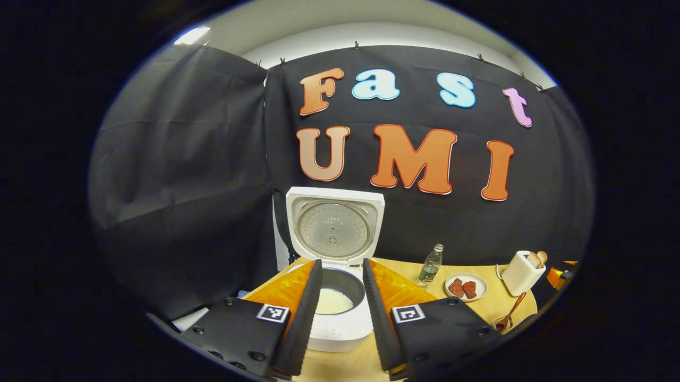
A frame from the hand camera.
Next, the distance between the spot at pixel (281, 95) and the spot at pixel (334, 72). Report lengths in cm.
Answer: around 39.6 centimeters
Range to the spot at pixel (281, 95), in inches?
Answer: around 35.2 inches
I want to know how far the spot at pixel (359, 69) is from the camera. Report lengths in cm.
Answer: around 64.8 centimeters
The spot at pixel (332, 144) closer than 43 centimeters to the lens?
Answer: no
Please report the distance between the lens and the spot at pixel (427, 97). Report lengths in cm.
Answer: around 54.4 centimeters
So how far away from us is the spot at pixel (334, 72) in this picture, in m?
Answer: around 0.714 meters
